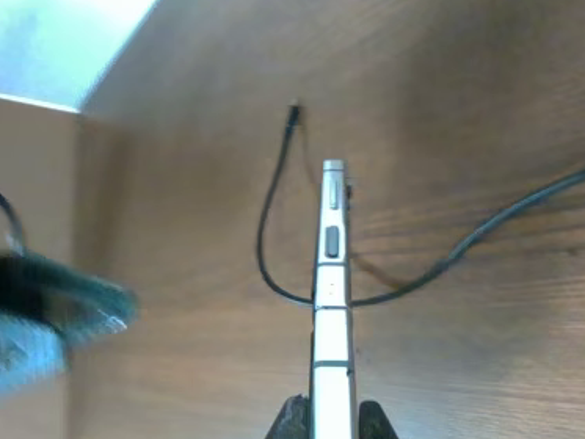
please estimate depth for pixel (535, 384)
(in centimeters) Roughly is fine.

23

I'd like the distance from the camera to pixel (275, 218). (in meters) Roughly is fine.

0.43

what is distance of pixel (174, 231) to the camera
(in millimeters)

605

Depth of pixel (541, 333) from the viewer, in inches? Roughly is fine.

9

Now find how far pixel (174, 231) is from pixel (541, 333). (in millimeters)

455

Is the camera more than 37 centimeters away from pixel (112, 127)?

yep

